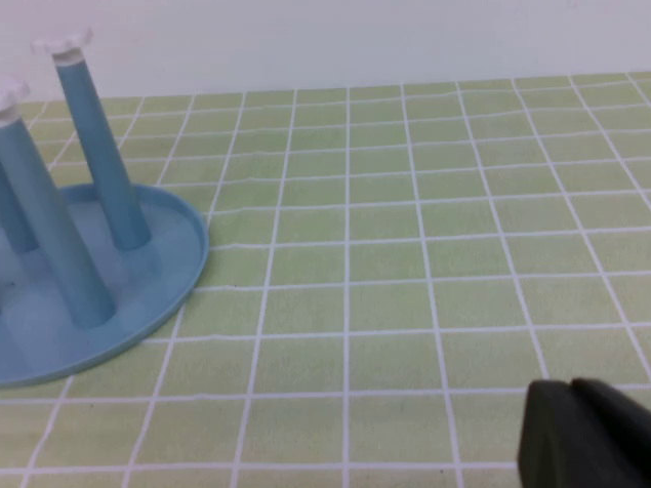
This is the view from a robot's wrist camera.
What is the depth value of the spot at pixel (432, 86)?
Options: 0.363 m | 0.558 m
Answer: 0.558 m
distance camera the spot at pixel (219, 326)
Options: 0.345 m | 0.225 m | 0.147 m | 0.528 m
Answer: 0.345 m
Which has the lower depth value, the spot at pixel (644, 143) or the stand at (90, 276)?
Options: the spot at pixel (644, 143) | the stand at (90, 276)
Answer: the stand at (90, 276)
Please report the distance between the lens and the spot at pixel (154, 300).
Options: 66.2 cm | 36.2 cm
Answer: 36.2 cm
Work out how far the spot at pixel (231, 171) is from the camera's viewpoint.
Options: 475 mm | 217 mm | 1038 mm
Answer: 475 mm
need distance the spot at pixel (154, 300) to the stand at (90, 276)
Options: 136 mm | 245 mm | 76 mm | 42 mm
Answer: 42 mm
